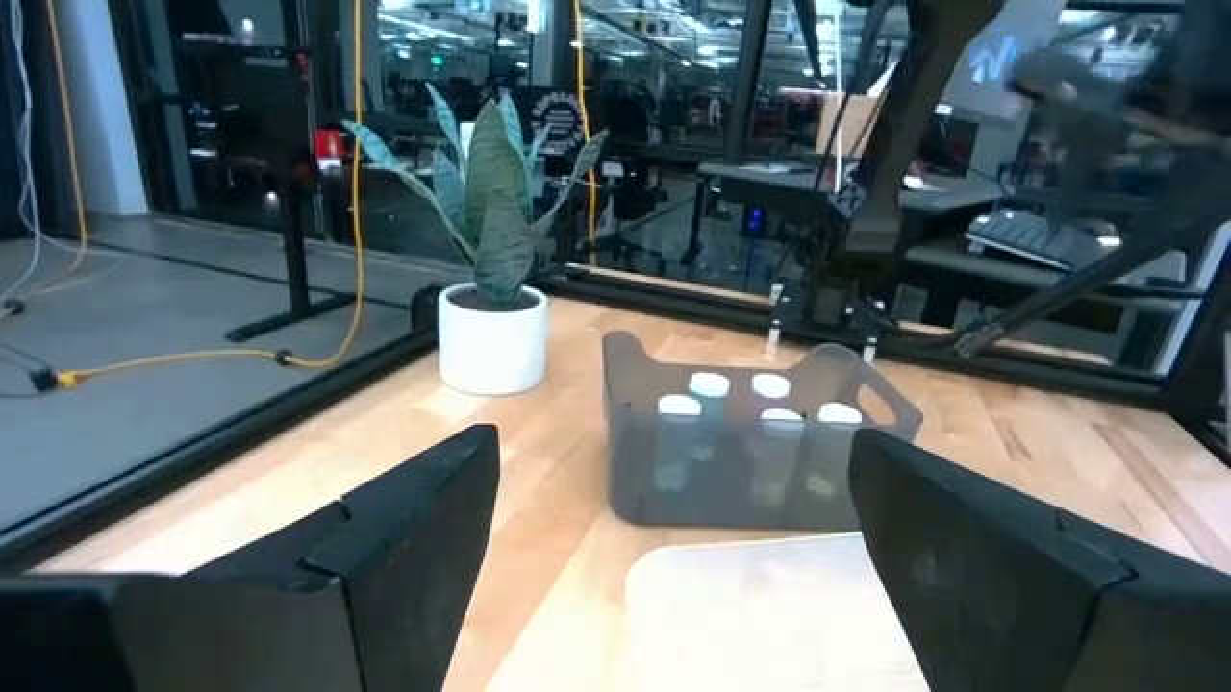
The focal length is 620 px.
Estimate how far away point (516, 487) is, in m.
0.417
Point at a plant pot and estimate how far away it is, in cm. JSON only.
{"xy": [493, 343], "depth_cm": 53.8}
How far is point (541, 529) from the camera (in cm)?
37.7
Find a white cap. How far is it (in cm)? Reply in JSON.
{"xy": [772, 385], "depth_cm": 45.6}
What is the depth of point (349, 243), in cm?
351.8
